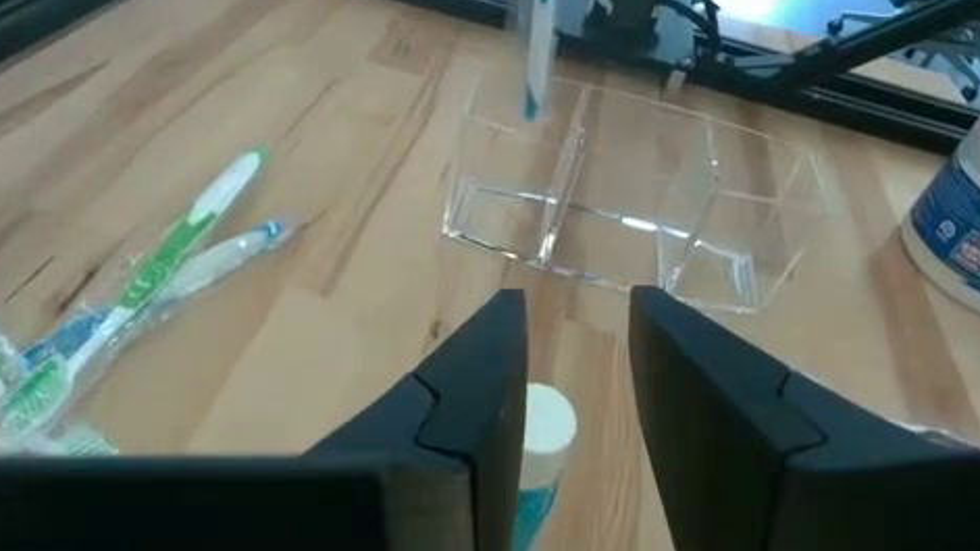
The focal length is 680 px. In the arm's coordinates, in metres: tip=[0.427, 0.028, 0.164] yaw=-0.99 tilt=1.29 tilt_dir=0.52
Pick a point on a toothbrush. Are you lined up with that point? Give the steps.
Toothbrush: at (40, 398)
Where the gripper would land if lowered vertically: below the image
Error right in the image: about -0.147 m
Error up in the image: about 0.063 m
Image right, in the arm's axes = (cos(yaw), sin(yaw)) = (cos(-0.99), sin(-0.99)) = (0.549, -0.836)
Image up, in the arm's axes = (-sin(yaw), cos(yaw)) = (0.836, 0.549)
Move = error right * image right + error up * image up = -0.147 * (0.549, -0.836) + 0.063 * (0.836, 0.549) = (-0.028, 0.157) m
New position = tip + move = (0.427, 0.028) + (-0.028, 0.157) = (0.399, 0.185) m
Length of the move = sqrt((-0.028)^2 + 0.157^2) = 0.159 m
Lined up (within 0.02 m)? 0.159 >= 0.02, so no
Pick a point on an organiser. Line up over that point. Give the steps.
Organiser: at (627, 192)
Where the gripper would land if lowered vertically: below the image
Error right in the image: about 0.091 m
Error up in the image: about 0.267 m
Image right, in the arm's axes = (cos(yaw), sin(yaw)) = (cos(-0.99), sin(-0.99)) = (0.549, -0.836)
Image up, in the arm's axes = (-sin(yaw), cos(yaw)) = (0.836, 0.549)
Move = error right * image right + error up * image up = 0.091 * (0.549, -0.836) + 0.267 * (0.836, 0.549) = (0.273, 0.071) m
New position = tip + move = (0.427, 0.028) + (0.273, 0.071) = (0.700, 0.099) m
Length of the move = sqrt(0.273^2 + 0.071^2) = 0.282 m
Lined up before moving (within 0.02 m)? 0.282 >= 0.02, so no
